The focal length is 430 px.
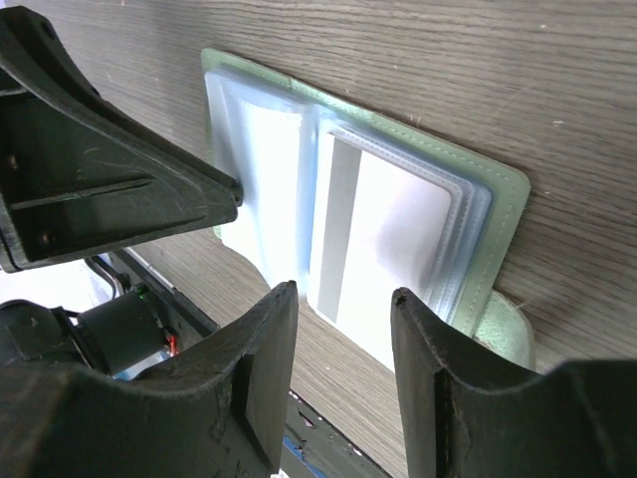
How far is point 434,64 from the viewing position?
12.6cm

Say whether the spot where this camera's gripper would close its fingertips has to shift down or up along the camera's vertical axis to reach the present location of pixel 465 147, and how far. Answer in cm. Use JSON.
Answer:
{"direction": "up", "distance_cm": 4.7}

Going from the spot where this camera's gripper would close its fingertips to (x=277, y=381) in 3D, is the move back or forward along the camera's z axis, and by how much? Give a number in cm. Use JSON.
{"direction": "back", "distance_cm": 4.1}

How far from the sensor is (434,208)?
137 millimetres

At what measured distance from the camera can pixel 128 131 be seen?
0.579ft

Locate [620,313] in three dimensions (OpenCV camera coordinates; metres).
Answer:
(0.083, 0.020, 0.111)

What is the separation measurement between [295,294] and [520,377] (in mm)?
84

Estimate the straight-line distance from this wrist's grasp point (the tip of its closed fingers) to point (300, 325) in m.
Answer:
0.10

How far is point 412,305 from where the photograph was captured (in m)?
0.12

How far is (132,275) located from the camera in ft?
1.44

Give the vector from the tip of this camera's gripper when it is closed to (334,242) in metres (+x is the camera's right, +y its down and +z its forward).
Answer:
(-0.002, -0.018, 0.025)

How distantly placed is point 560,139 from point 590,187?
0.048 ft

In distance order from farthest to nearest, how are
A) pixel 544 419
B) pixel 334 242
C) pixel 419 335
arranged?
pixel 334 242
pixel 419 335
pixel 544 419

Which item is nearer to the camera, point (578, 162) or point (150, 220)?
point (578, 162)

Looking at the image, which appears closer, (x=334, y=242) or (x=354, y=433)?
(x=334, y=242)

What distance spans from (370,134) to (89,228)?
119mm

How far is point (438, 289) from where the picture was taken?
148 mm

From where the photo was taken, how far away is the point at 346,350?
21.9cm

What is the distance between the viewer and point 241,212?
215 millimetres

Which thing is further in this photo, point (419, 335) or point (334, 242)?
point (334, 242)

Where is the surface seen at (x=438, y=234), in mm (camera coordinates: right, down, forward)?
(40, -1, 139)

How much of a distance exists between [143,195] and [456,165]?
0.407 ft

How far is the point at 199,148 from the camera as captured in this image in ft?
0.83

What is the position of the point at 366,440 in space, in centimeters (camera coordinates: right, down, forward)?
(2.7, 11.3, 23.8)

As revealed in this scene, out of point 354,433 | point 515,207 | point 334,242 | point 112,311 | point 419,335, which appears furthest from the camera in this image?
point 112,311

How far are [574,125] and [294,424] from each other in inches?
10.62

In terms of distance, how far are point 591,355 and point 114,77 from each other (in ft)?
1.05
